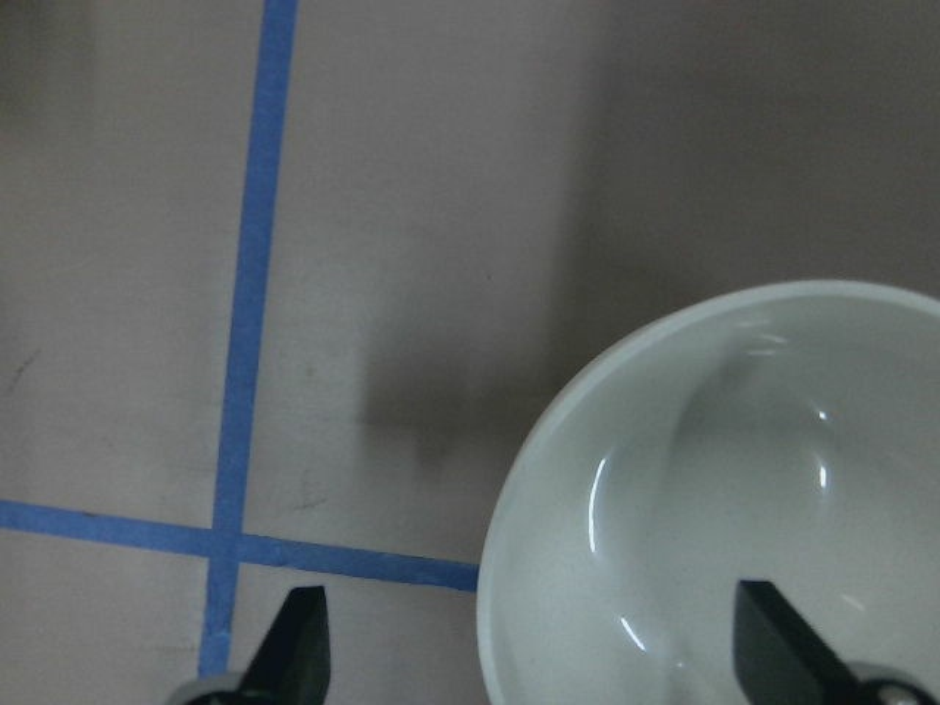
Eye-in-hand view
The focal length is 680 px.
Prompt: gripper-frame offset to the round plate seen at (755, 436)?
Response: 7.9 cm to the right; 2.4 cm up; 6.5 cm forward.

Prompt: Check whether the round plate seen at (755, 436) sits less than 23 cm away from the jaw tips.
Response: Yes.

